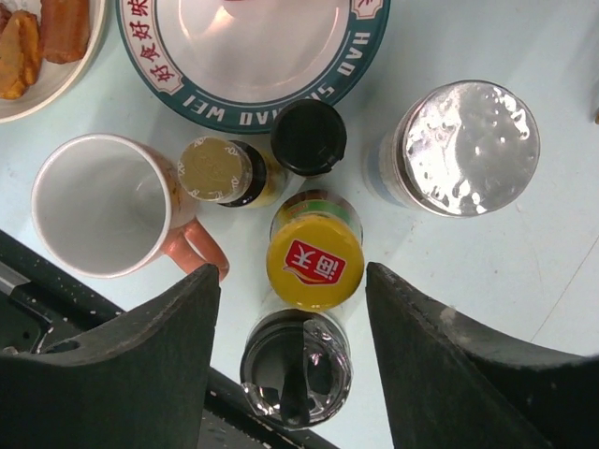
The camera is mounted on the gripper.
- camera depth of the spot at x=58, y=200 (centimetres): 23.7
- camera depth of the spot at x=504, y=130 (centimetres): 16.6
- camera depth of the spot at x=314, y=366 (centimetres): 21.4
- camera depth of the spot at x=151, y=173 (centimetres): 31.9
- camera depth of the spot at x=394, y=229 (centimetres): 31.9
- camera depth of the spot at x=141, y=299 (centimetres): 33.3
